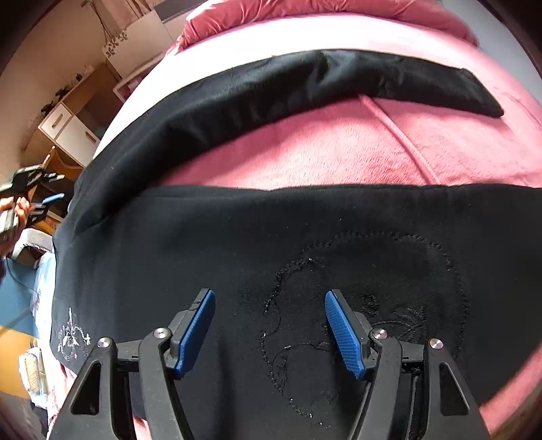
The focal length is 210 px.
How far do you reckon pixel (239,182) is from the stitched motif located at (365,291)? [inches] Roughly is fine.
5 in
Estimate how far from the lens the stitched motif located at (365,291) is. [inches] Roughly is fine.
4 in
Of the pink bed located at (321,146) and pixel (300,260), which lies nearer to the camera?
pixel (300,260)
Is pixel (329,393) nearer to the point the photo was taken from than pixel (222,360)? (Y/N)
Y
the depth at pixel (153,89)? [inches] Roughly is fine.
16 in
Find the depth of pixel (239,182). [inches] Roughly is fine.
7 in
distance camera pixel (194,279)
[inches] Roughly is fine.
6 in
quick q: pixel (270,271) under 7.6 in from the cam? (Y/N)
Y
